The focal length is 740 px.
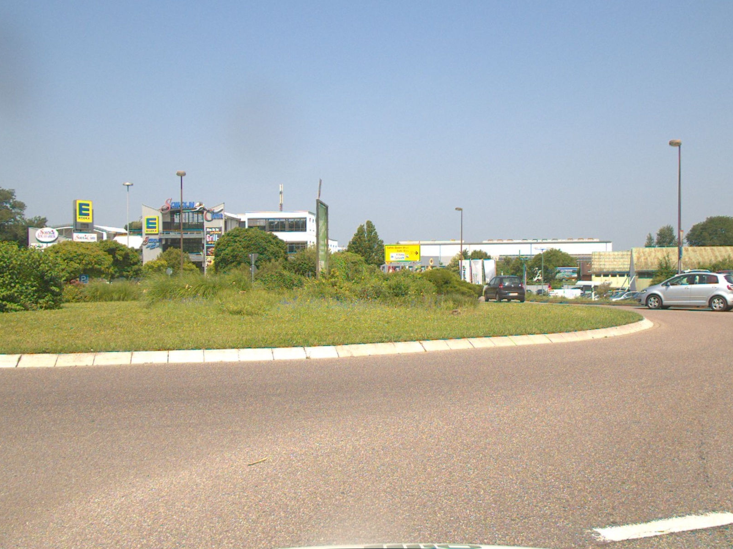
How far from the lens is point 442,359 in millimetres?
11175

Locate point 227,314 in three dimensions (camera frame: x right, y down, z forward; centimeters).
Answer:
(-299, 82, 1605)

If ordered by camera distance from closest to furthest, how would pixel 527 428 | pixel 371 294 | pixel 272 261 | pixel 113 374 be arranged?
pixel 527 428 < pixel 113 374 < pixel 371 294 < pixel 272 261

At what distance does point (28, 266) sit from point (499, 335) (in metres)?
12.5

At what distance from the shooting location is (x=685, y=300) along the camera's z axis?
102 feet

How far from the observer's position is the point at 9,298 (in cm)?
1812

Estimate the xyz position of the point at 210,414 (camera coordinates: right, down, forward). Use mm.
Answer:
(-1526, 1312, 7303)

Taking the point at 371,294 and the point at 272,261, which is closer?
the point at 371,294

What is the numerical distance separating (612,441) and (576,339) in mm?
8364

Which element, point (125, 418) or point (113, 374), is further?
point (113, 374)

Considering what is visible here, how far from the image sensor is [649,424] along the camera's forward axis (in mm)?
6967

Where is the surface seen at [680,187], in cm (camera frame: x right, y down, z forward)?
(1636, -430, 3812)

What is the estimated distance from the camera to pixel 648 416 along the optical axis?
7.37m

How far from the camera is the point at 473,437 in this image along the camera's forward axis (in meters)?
6.48

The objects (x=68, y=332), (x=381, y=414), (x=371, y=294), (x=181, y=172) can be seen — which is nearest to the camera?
(x=381, y=414)

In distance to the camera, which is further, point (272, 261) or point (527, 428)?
point (272, 261)

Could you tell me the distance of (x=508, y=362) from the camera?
10875mm

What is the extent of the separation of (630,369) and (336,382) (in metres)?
4.18

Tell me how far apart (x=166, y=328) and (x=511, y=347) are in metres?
6.31

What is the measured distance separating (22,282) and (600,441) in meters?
16.2

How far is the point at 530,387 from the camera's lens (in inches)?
346

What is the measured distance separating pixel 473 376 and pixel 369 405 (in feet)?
7.45

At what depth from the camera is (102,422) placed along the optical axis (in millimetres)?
7086
